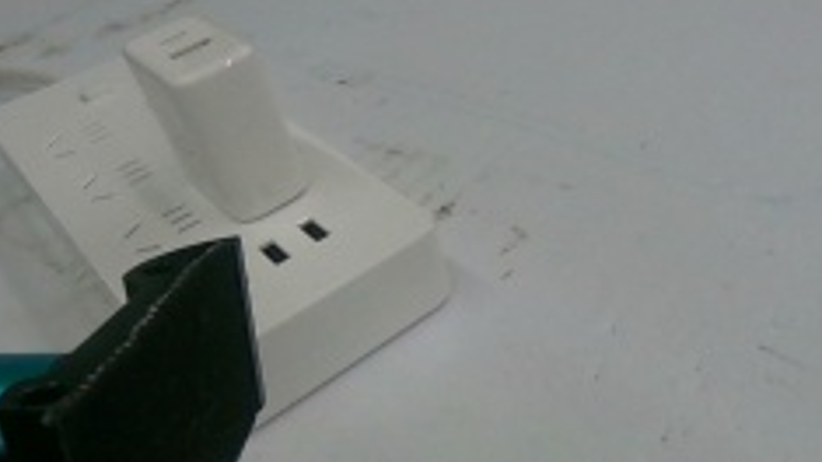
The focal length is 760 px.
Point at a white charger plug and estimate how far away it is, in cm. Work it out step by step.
Pixel: (194, 64)
Edge pixels: (173, 21), (268, 211)
Size in the image = √((268 − 173)² + (211 − 21)²) = 212 px
True size ≈ 6.4 cm
Depth = focal length × true size ÷ size in the image = 760 × 6.4 ÷ 212 = 22.9 cm
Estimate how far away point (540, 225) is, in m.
0.270
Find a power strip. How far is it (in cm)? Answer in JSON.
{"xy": [351, 274], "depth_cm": 21.5}
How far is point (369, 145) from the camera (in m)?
0.322
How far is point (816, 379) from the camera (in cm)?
20.8
